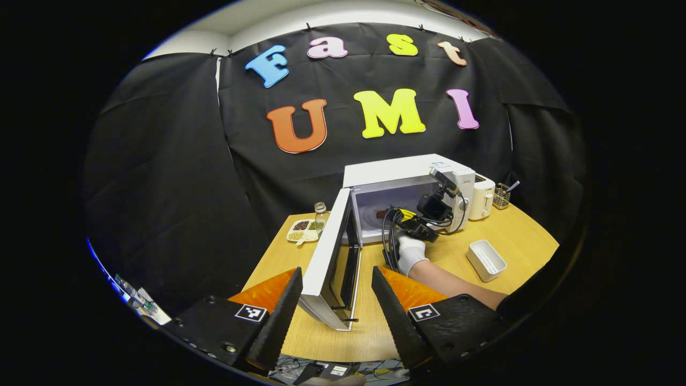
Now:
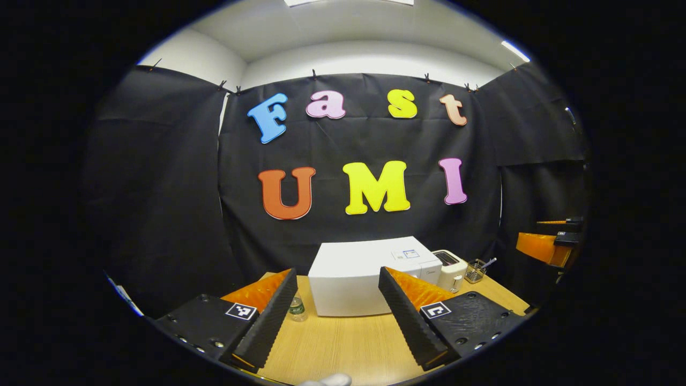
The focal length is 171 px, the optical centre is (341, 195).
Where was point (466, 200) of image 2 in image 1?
[478, 126]
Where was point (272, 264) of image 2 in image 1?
[293, 203]
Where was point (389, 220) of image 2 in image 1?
[407, 142]
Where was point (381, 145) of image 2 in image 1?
[388, 76]
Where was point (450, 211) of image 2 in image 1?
[464, 135]
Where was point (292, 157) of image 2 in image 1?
[300, 93]
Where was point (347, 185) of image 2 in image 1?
[360, 111]
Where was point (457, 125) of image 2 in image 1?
[458, 64]
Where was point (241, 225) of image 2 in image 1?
[256, 169]
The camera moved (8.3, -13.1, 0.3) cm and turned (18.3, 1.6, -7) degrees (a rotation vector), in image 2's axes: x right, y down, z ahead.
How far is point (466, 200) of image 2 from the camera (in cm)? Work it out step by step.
In image 1: (478, 126)
Lens distortion: too large to triangulate
Depth ~ 82.2 cm
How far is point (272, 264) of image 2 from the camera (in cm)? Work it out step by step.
In image 1: (293, 203)
Lens distortion: too large to triangulate
Depth ~ 82.9 cm
